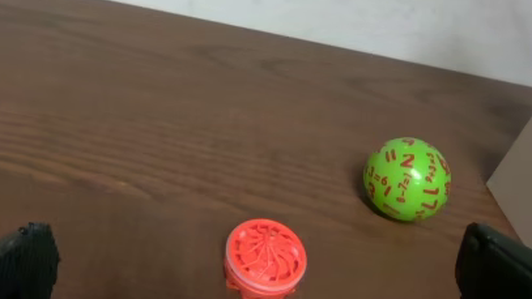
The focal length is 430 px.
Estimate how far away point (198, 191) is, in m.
0.330
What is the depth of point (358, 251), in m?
0.314
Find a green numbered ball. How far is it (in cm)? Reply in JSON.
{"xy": [408, 171], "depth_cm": 31.6}
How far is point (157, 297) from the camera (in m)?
0.252
